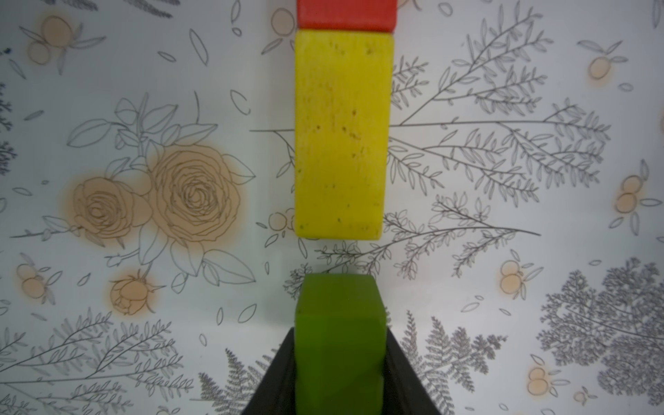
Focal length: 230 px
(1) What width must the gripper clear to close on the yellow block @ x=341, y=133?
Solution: 29 mm.
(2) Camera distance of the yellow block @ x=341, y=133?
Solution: 73 mm.
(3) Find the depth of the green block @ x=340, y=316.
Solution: 74 mm.
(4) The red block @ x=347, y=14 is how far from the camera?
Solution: 68 mm.
